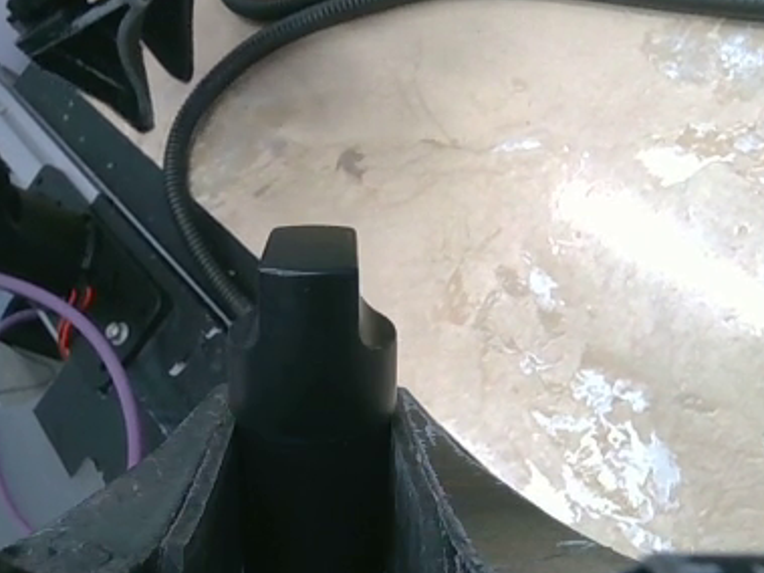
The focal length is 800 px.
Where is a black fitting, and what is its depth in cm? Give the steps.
Location: (313, 356)
Edge pixels: (234, 433), (390, 433)
Size in the image = 390 − 234 = 156 px
Actual size ≈ 2.3 cm
Distance from the camera = focal length × actual size ÷ size in the image = 800 × 2.3 ÷ 156 = 11.8 cm
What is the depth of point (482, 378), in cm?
33.2
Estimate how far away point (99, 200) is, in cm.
53.5
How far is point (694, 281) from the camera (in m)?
0.29
